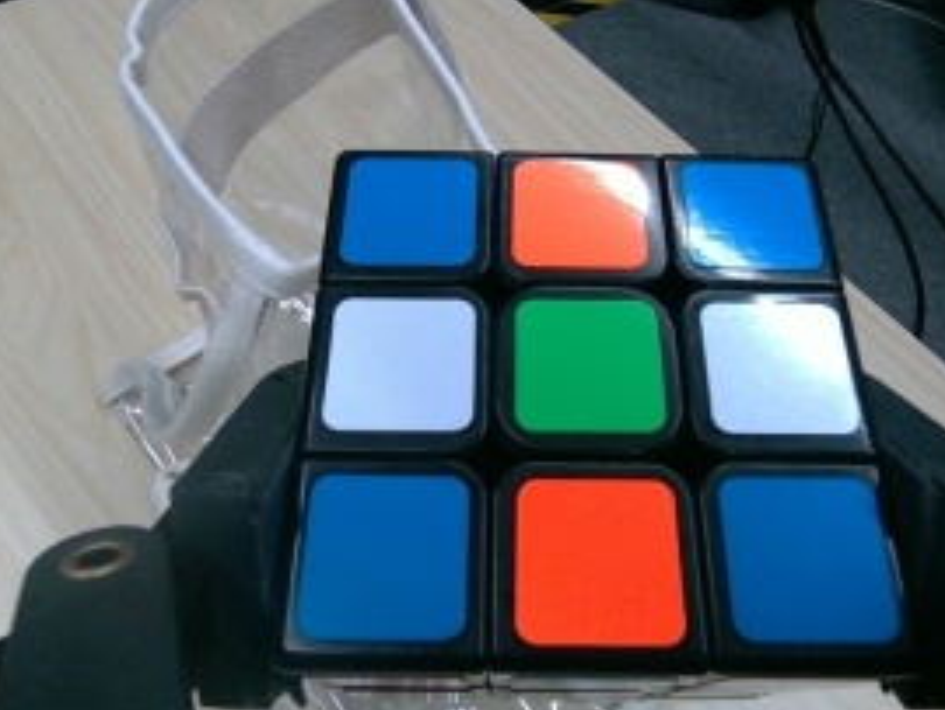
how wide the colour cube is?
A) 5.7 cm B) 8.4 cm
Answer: A
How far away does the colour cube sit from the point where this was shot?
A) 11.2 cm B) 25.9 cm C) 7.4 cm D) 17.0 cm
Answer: C
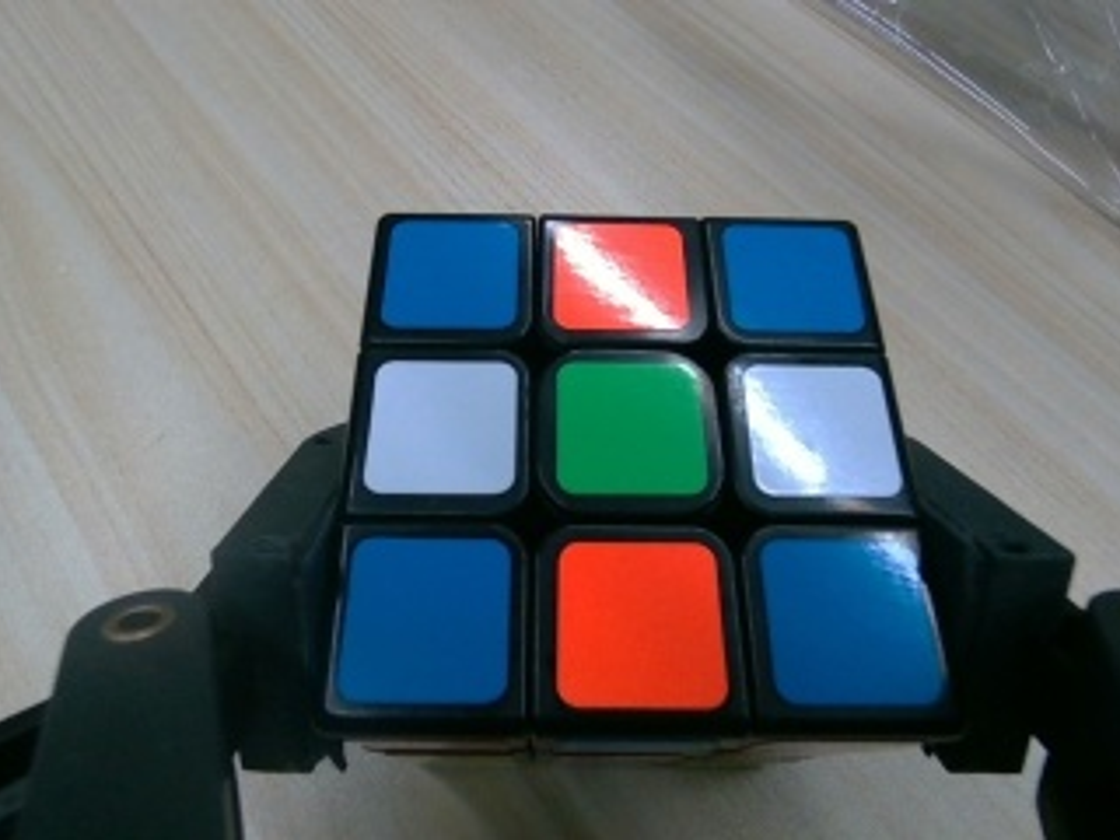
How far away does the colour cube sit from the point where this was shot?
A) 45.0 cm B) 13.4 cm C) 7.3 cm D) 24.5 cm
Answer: C
